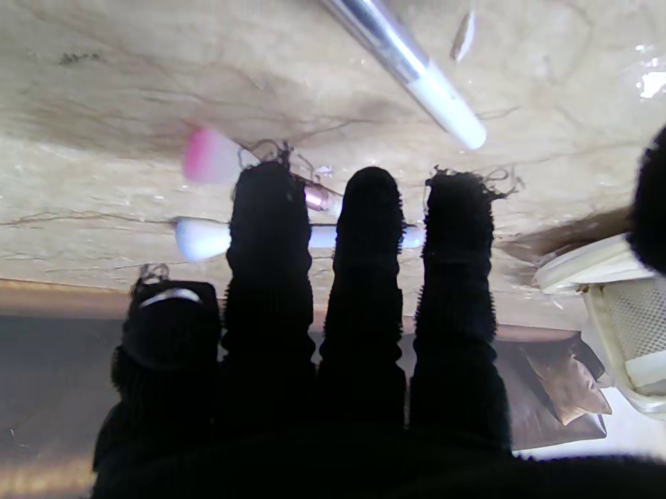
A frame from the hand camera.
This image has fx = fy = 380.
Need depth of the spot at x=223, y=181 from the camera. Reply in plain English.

16.3cm.

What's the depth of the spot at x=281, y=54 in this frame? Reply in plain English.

Maybe 11.7cm.

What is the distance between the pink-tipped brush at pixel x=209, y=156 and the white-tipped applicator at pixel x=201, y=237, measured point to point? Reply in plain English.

Roughly 9.0cm.

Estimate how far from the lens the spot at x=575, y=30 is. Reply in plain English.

About 10.9cm.

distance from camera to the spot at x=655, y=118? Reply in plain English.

14.8cm from the camera.

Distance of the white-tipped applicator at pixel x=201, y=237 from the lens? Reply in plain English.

23.2cm.

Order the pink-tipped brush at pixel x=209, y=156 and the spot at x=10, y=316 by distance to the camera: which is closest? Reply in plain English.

That would be the pink-tipped brush at pixel x=209, y=156.

